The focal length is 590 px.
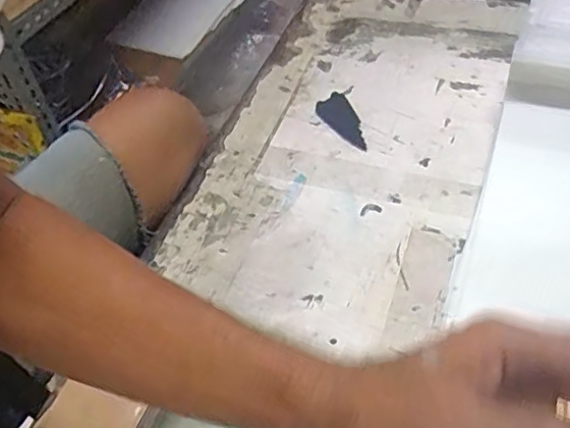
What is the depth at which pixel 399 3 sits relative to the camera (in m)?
0.82

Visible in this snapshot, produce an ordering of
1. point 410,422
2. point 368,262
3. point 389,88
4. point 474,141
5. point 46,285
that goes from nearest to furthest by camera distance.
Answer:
1. point 410,422
2. point 46,285
3. point 368,262
4. point 474,141
5. point 389,88

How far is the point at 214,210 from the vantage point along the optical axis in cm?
61.2

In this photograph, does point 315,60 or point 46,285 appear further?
point 315,60

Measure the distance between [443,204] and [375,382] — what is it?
359 mm

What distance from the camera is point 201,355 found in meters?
0.29

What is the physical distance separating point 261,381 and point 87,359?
0.327ft

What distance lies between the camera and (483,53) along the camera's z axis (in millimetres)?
731

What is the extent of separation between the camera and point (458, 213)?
0.58m

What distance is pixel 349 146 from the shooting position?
650 mm

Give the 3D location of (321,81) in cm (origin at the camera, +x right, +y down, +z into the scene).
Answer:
(4.6, -16.6, 73.1)

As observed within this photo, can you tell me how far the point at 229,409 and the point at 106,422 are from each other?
224mm

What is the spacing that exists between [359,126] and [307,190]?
0.11m

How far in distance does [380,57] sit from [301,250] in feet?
1.02

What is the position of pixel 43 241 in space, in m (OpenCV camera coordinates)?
(-0.128, 0.014, 0.325)

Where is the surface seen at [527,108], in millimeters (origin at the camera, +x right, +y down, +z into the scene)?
(266, -115, 628)

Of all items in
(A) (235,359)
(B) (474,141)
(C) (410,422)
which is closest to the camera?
(C) (410,422)

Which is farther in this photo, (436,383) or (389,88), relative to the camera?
(389,88)

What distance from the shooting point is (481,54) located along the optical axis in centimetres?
73.4

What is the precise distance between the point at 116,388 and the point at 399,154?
409 mm

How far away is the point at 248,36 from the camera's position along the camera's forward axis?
182.6cm

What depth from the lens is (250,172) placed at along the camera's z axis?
25.29 inches

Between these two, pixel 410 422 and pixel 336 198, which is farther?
pixel 336 198
